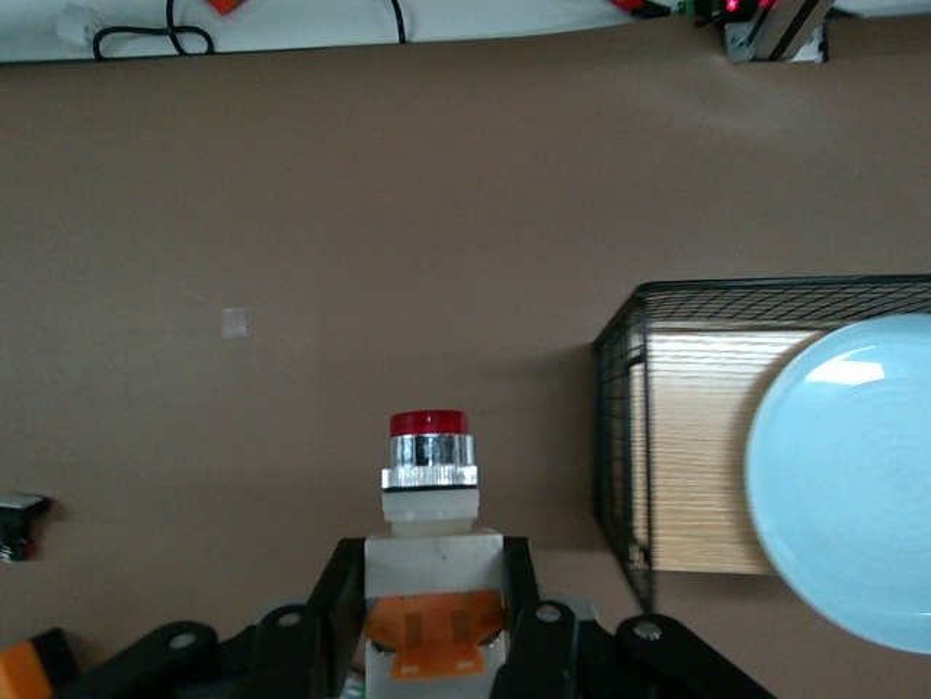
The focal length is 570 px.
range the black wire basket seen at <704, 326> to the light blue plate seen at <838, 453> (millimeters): 104
